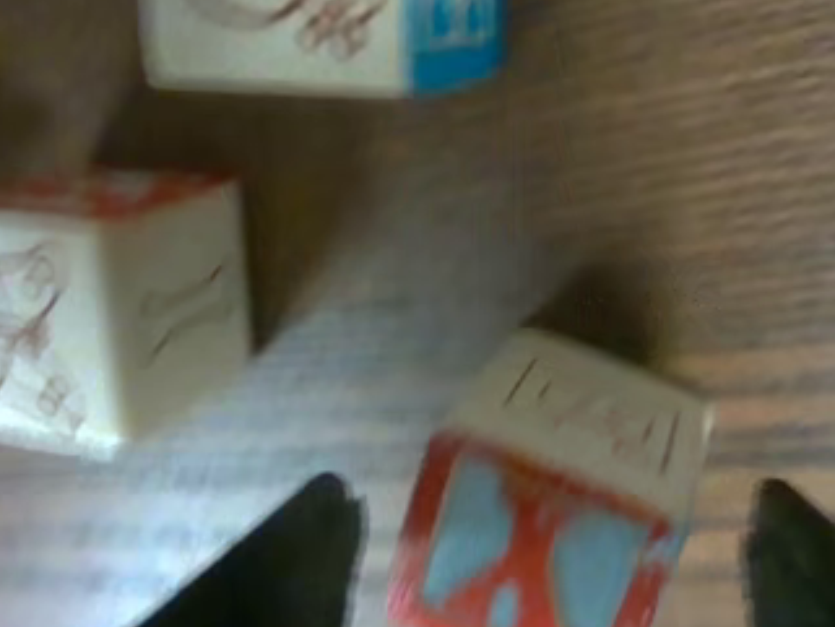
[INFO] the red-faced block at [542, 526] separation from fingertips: 0.004 m.
